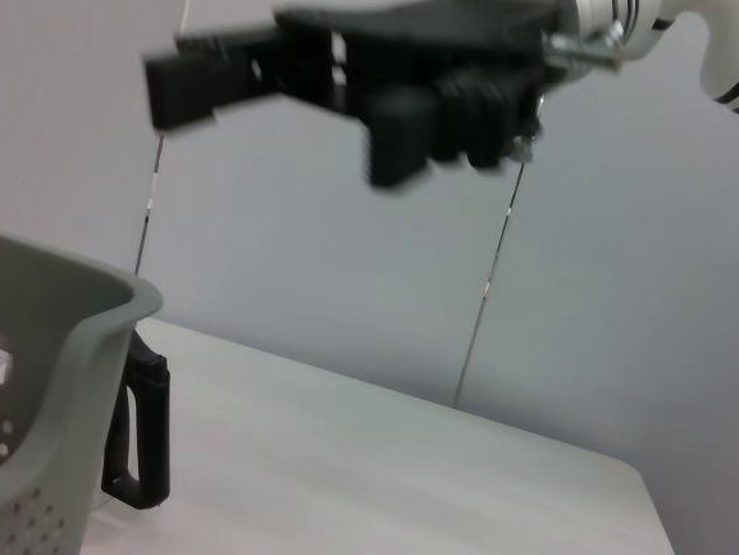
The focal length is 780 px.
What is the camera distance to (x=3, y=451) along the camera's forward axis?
320mm

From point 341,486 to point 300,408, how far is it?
14.4 centimetres

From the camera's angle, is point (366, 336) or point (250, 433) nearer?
point (250, 433)

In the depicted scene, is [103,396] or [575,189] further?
[575,189]

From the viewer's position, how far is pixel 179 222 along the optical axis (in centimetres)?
86.1

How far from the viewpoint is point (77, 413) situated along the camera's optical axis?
230 mm

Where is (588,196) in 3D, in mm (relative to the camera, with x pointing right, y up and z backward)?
(227, 84, -815)

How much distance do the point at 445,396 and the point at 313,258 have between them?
0.697ft

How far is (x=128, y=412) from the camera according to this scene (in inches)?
18.48

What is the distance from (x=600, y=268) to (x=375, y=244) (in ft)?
0.781

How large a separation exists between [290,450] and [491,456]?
0.204 metres

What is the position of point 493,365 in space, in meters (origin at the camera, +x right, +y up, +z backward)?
(0.136, -0.097, -0.855)

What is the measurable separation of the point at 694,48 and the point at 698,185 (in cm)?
13.5

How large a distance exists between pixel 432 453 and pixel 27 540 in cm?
49.8

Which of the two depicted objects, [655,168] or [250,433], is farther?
[655,168]

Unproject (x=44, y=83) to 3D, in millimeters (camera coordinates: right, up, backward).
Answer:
(-284, 169, -689)

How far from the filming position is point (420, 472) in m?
0.657

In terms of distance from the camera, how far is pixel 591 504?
2.245 feet

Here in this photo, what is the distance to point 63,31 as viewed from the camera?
2.267ft

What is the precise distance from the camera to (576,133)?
2.642 feet

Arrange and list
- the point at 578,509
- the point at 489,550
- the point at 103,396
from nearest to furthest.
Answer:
1. the point at 103,396
2. the point at 489,550
3. the point at 578,509

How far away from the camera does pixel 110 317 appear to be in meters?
0.239

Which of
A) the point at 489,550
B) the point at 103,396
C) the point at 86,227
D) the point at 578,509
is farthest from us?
the point at 86,227
